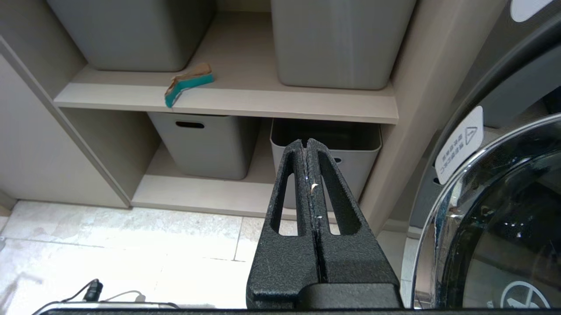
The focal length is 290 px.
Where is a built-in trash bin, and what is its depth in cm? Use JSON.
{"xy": [209, 141], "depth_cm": 80.0}
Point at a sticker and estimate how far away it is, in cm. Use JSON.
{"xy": [464, 141], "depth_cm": 30.9}
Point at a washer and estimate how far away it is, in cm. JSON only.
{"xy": [485, 215], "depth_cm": 29.0}
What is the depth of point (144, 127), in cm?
94.8
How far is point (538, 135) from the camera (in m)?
0.22
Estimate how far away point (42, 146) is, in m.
0.71
